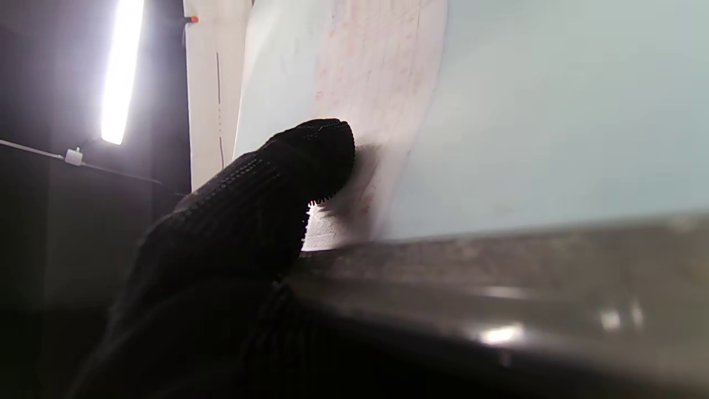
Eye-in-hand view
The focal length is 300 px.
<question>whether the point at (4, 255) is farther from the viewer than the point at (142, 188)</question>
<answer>nope</answer>
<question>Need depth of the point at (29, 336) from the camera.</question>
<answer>It's 1.44m away.</answer>
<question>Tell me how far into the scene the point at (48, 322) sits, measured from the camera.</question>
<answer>Estimated at 1.49m.</answer>
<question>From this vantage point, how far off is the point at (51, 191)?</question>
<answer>It's about 1.61m away.</answer>
